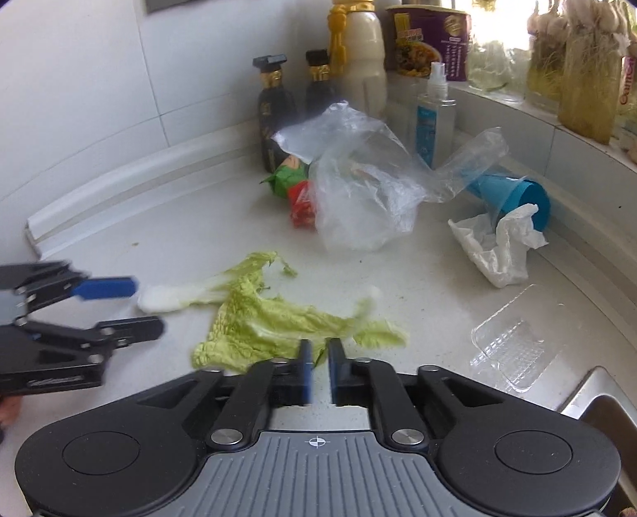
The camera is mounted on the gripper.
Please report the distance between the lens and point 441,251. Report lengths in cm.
Approx. 23.0 centimetres.
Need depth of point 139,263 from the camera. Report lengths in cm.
Approx. 26.5 centimetres.
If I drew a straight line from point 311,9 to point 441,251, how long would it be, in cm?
Approx. 34.6 centimetres.
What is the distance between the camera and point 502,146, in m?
Approx. 0.211 metres.
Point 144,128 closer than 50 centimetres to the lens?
Yes.
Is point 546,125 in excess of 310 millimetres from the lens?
No.
